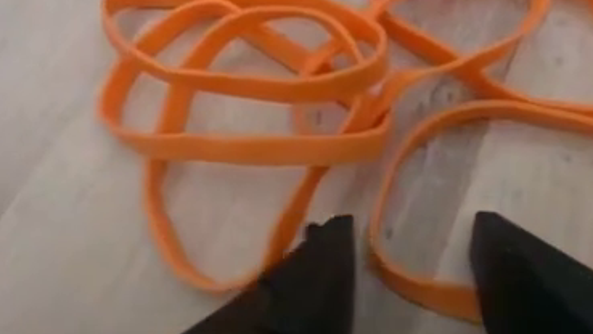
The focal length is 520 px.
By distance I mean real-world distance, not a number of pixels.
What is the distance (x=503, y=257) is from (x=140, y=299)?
67 millimetres

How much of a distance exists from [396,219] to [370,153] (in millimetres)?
14

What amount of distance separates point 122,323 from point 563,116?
0.308ft

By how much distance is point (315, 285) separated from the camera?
0.073 metres

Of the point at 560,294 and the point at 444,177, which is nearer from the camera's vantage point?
the point at 560,294

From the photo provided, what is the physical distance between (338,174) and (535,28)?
0.055 metres

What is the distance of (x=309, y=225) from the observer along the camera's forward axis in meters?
0.097

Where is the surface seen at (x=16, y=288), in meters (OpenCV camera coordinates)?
(-0.053, 0.023, 0.109)

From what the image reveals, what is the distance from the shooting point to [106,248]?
0.357ft

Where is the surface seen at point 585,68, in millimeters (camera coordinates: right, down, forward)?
(62, -21, 104)

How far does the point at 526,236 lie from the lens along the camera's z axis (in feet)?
0.286

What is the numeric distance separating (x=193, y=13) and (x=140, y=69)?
17 mm

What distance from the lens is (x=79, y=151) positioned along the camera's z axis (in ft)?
0.386

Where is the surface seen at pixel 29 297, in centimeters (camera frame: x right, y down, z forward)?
(-5.0, 2.5, 10.7)

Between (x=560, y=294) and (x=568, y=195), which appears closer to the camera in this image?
(x=560, y=294)

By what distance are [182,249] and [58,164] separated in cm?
3.5

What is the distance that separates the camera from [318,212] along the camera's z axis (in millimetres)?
100

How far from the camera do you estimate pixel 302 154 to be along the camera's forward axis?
0.098m

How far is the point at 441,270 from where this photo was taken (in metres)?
0.094

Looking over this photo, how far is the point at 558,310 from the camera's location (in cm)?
6.5

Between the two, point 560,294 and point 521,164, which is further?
point 521,164
